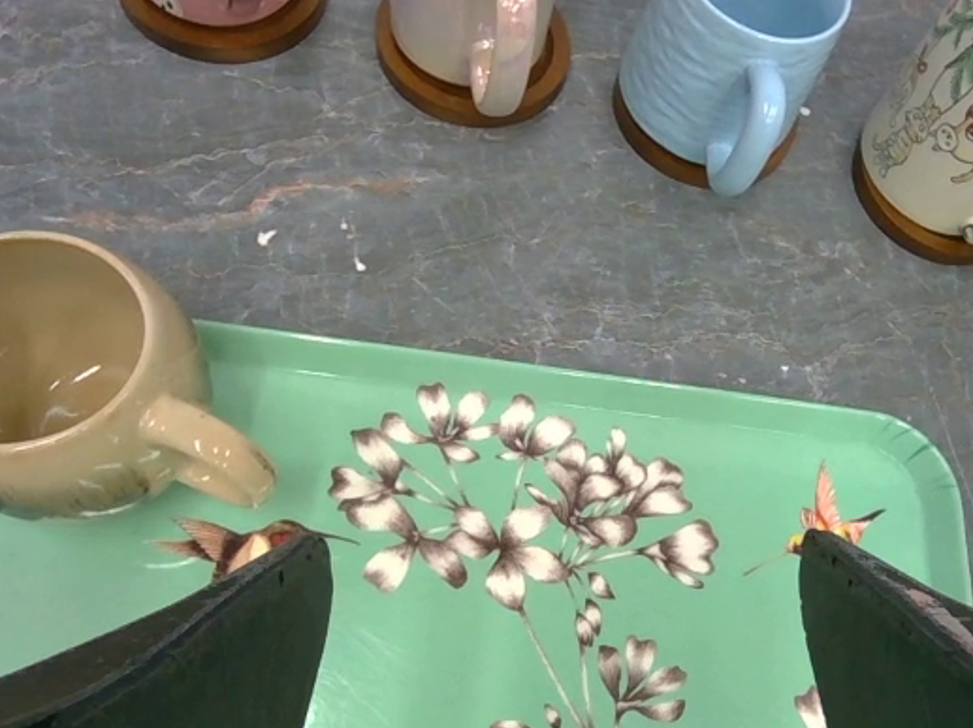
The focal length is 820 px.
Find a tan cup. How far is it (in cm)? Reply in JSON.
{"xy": [34, 360], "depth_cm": 33.1}
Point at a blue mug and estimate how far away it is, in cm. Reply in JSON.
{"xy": [721, 63], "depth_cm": 38.5}
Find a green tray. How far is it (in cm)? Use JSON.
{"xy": [445, 670], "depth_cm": 34.3}
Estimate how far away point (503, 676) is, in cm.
34.6
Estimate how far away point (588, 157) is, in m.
0.452
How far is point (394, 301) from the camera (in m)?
0.401
